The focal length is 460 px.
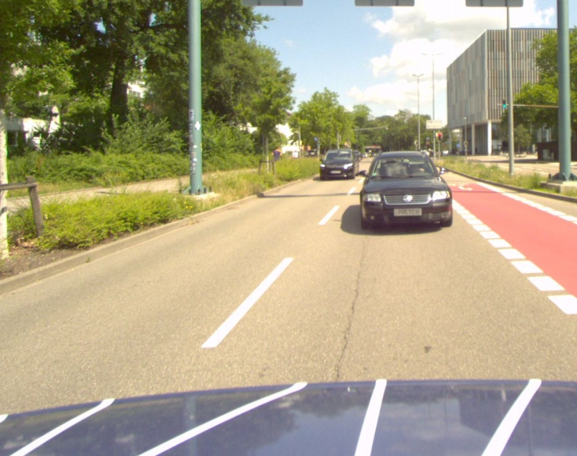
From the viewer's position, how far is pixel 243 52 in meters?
36.4

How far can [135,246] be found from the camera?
8.89 metres

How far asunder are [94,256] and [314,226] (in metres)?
4.19

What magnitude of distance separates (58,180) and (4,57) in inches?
492

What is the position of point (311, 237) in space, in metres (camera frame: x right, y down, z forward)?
(0.52, 0.17, 8.98)

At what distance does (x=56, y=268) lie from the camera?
751 cm

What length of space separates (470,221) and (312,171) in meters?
17.1

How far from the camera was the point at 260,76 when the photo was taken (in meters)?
38.9

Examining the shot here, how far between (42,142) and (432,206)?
38.0 m

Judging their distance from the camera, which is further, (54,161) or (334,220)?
(54,161)

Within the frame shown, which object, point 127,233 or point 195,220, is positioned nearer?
point 127,233

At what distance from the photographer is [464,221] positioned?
370 inches

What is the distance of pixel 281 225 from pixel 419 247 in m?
3.90

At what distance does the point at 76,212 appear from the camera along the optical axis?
9197mm

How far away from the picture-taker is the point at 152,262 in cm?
793

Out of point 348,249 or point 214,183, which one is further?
point 214,183

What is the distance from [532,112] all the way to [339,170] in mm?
33736

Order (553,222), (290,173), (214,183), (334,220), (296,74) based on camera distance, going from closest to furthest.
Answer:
(553,222) → (334,220) → (214,183) → (290,173) → (296,74)

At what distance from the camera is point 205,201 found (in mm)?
13256

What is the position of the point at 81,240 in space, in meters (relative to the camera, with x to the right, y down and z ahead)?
(-3.07, 0.12, 8.02)

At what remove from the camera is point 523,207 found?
10.7m

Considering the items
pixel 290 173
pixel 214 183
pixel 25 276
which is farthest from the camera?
pixel 290 173

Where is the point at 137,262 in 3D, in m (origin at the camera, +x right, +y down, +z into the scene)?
(-2.25, 0.48, 8.00)
